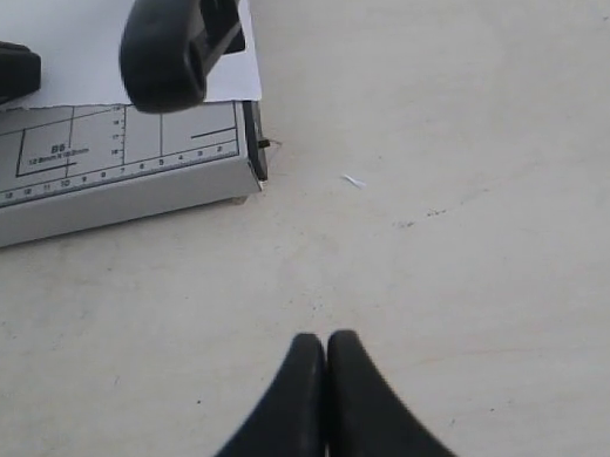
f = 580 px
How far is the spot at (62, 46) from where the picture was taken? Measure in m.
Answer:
around 0.357 m
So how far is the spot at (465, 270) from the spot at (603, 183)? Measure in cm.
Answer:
around 8.4 cm
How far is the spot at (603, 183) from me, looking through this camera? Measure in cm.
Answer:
around 28.6 cm
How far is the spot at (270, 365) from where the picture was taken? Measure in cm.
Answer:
around 27.2 cm
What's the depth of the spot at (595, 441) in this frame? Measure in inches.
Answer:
around 9.1 in
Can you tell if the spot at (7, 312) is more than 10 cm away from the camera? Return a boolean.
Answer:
true
